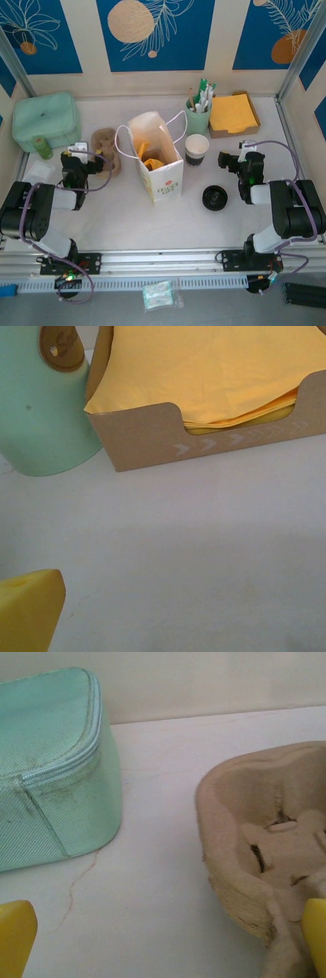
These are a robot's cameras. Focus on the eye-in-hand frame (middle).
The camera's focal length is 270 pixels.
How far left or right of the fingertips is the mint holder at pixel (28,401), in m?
left 0.114 meters
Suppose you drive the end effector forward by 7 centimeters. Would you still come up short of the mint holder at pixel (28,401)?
yes
